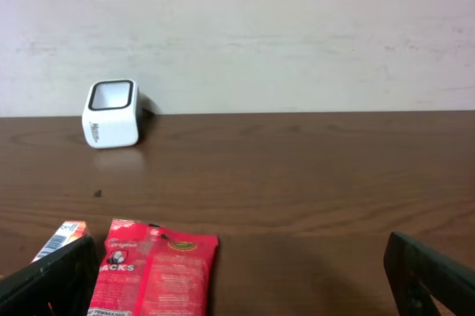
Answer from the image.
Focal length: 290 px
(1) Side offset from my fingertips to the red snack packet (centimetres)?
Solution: left 6.9 centimetres
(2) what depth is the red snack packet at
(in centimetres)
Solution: 23.6 centimetres
